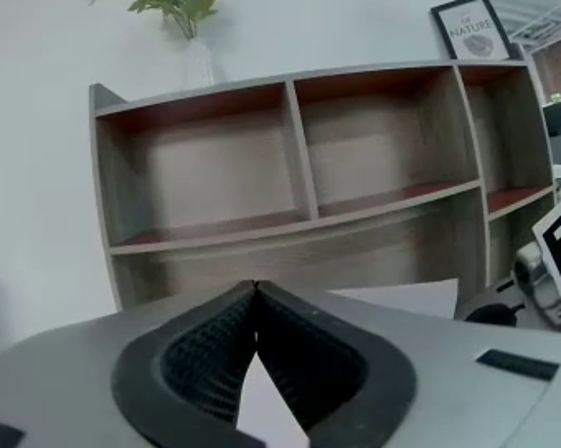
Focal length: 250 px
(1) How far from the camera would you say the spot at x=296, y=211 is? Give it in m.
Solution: Somewhere near 0.469 metres.
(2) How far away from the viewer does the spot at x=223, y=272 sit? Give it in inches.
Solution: About 19.6 inches from the camera.
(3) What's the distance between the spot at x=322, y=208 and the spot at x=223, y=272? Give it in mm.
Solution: Somewhere around 231 millimetres.
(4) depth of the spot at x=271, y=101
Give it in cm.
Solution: It's 41.1 centimetres away.
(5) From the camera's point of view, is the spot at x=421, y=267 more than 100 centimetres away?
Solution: no
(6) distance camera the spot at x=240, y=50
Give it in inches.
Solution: The spot at x=240, y=50 sits about 17.1 inches away.
